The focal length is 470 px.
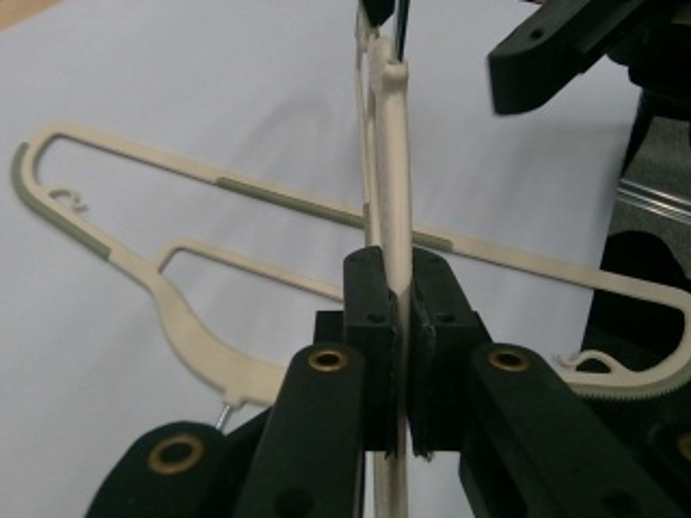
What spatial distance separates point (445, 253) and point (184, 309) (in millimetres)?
144

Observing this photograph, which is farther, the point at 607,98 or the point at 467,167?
the point at 607,98

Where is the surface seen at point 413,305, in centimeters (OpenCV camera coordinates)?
(1.3, 0.9, 8.9)

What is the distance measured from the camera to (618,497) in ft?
0.162

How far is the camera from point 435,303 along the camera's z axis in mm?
84

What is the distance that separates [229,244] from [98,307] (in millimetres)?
74

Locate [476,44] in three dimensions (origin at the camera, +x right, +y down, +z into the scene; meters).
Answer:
(0.113, -0.185, 0.403)

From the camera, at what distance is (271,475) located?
0.051 m

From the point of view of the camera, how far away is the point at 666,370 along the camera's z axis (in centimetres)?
22.3

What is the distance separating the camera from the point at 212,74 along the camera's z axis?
365 millimetres

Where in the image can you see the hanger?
(389, 162)

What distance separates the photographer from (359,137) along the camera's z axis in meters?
0.324

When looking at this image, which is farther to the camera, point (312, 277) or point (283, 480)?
point (312, 277)

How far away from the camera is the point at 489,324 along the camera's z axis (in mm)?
238

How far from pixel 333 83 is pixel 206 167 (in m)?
0.128

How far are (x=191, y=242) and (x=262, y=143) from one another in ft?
0.306

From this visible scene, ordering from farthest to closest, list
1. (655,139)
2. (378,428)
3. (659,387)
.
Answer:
1. (655,139)
2. (659,387)
3. (378,428)

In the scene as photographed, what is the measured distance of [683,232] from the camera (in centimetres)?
110.7
